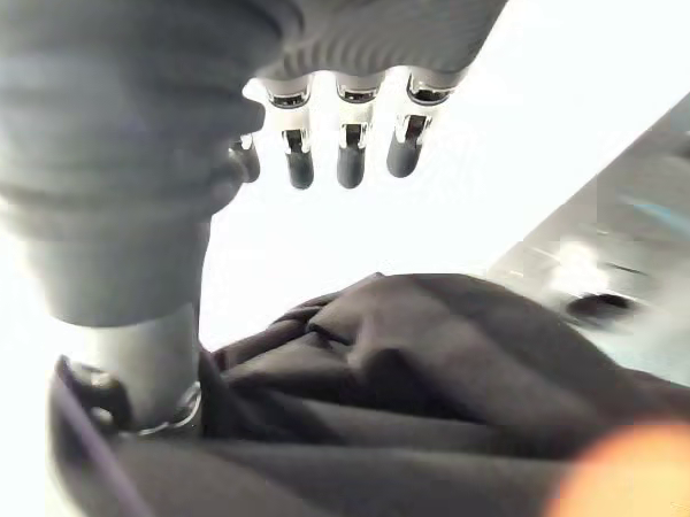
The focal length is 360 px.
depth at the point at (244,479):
0.088 meters
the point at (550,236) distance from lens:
0.307 meters
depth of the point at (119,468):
0.080 meters
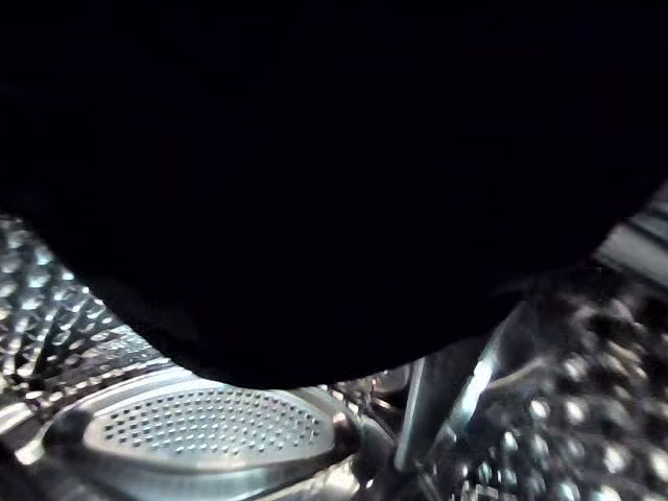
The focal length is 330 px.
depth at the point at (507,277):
0.077 meters
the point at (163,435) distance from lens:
0.387 meters
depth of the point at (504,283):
0.078 meters
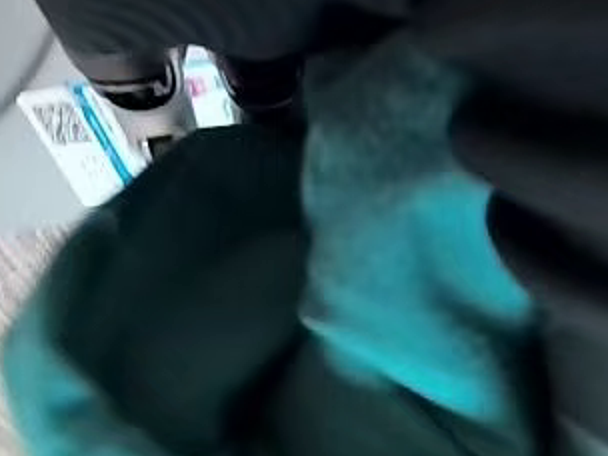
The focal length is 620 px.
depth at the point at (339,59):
0.093 meters
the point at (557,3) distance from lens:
0.056 meters
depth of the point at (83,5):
0.091 meters
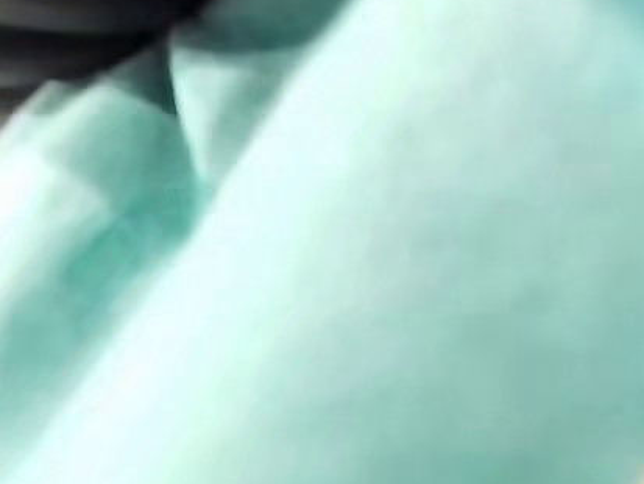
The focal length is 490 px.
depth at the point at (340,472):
0.072 meters
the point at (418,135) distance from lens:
0.081 meters
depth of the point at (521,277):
0.076 meters
